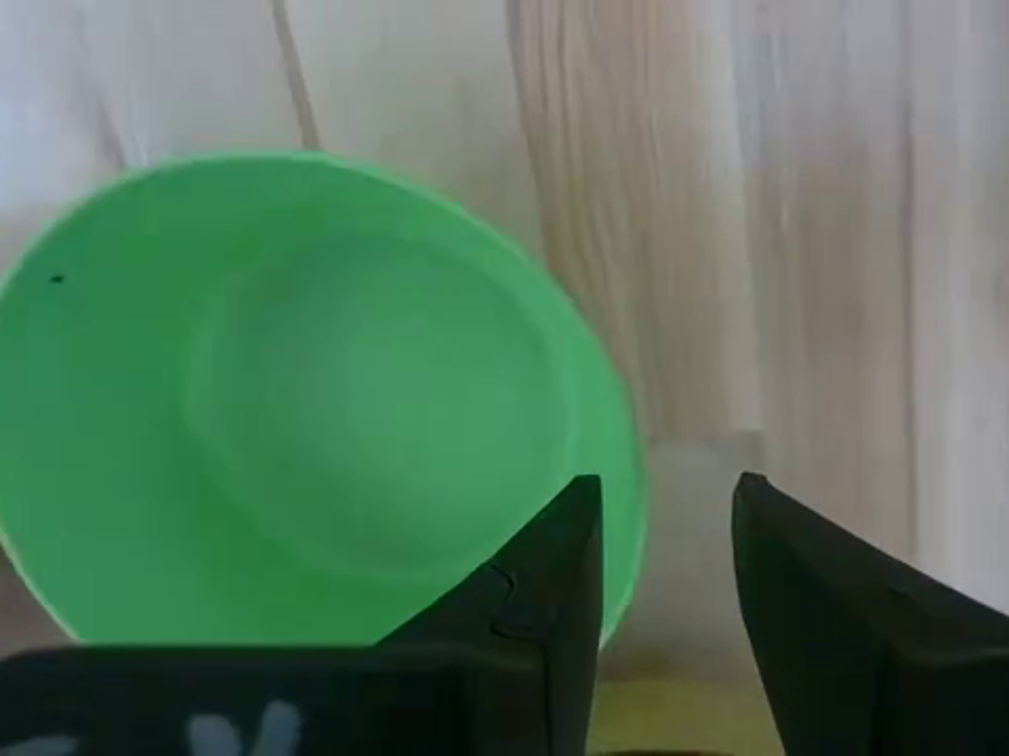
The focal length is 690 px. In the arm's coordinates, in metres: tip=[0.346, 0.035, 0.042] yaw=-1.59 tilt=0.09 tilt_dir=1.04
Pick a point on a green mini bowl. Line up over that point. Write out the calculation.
Green mini bowl: at (284, 400)
Where the gripper would land: (667, 388)
Gap right in the picture ~ -0.093 m
Gap up in the picture ~ -0.005 m
Picture right, in the arm's axes = (cos(yaw), sin(yaw)) = (cos(-1.59), sin(-1.59)) = (-0.019, -1.000)
Picture up, in the arm's axes = (-sin(yaw), cos(yaw)) = (1.000, -0.019)
Move = gap right * picture right + gap up * picture up = -0.093 * (-0.019, -1.000) + (-0.005) * (1.000, -0.019) = (-0.003, 0.093) m
New position = tip + move = (0.346, 0.035) + (-0.003, 0.093) = (0.343, 0.128) m
Length of the move = sqrt((-0.003)**2 + 0.093**2) = 0.093 m
Lined up before the move (within 0.02 m)? 0.093 >= 0.02, so no
